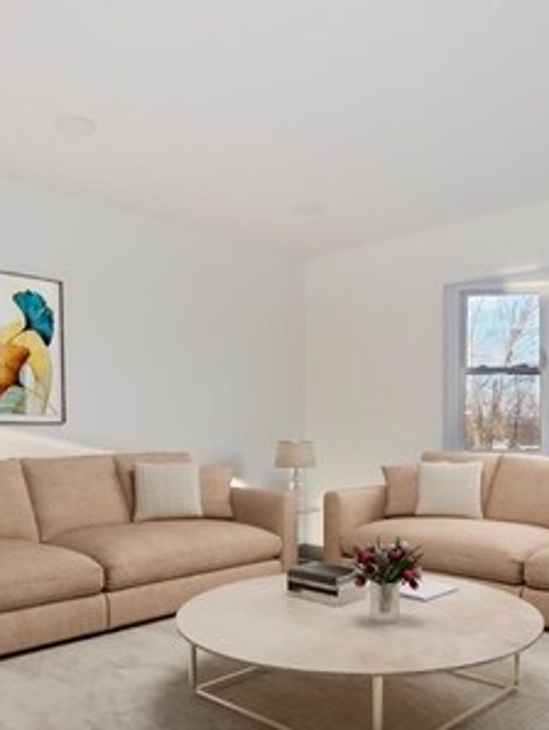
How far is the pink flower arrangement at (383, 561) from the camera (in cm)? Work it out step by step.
Opposite edges: (352, 558), (421, 558)
Physical size ≈ 23.8 cm
Size in the image = 421 - 352 = 69 px
Focal length ≈ 710 px
Distance = focal length * physical size / size in the image = 710 * 23.8 / 69 = 244.9 cm
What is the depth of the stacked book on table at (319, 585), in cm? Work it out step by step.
Opposite edges: (286, 576), (359, 589)
Physical size ≈ 28.6 cm
Size in the image = sqrt((359 - 286)^2 + (589 - 576)^2) = 74 px
Distance = focal length * physical size / size in the image = 710 * 28.6 / 74 = 274.4 cm
